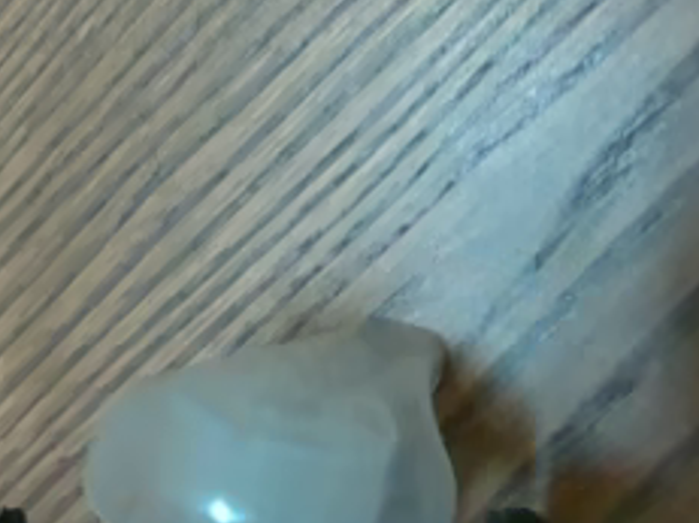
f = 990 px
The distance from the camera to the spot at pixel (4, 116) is 154 millimeters.
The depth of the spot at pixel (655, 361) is 127 millimeters.
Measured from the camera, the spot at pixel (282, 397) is 130 millimeters away.
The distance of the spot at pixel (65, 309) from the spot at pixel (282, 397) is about 43 millimeters.
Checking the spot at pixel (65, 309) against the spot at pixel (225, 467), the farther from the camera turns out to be the spot at pixel (65, 309).
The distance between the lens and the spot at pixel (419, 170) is 135 millimeters.
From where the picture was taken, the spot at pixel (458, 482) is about 134 millimeters away.
